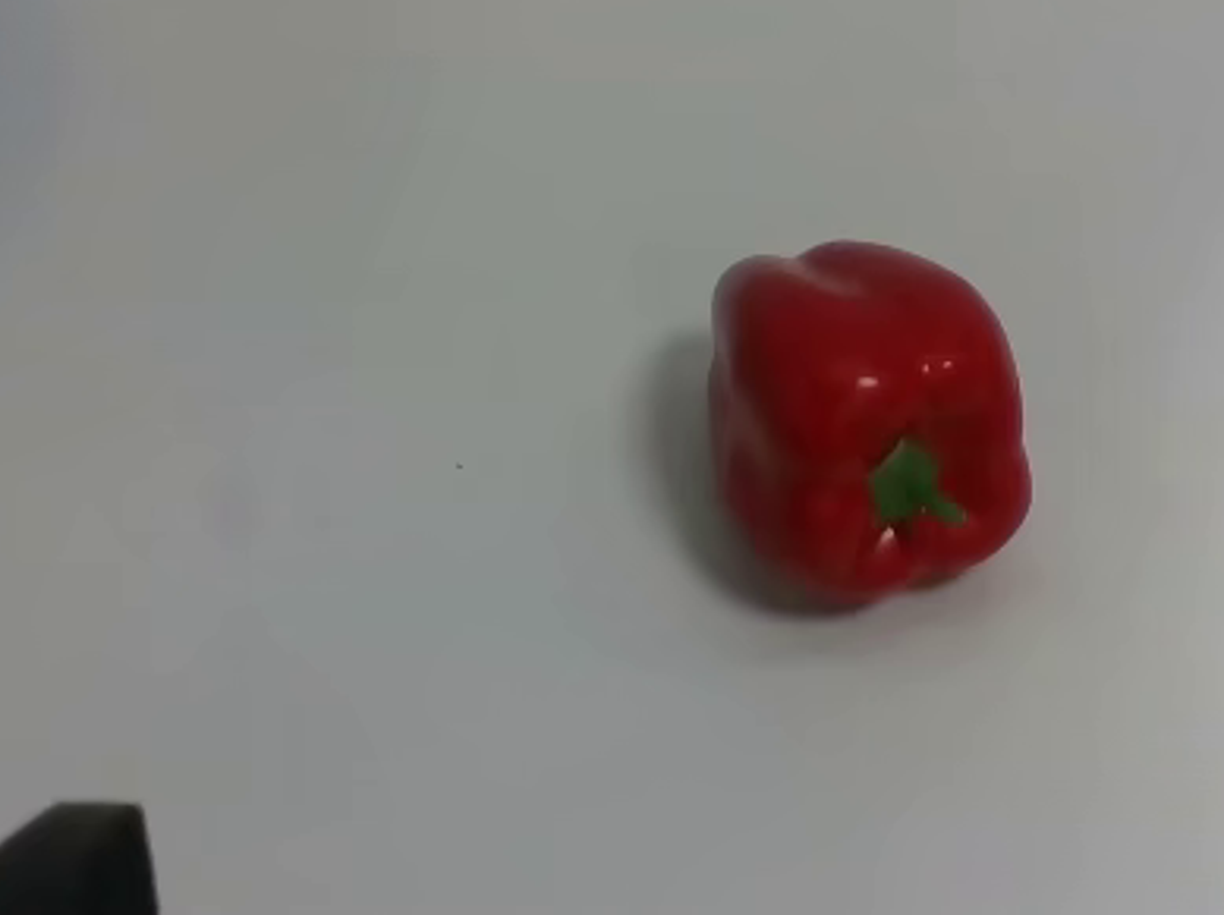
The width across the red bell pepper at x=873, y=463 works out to 8 cm.
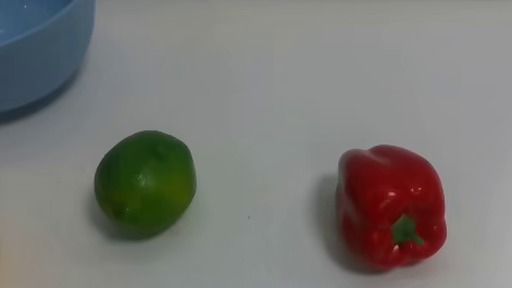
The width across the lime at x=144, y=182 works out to 7 cm.
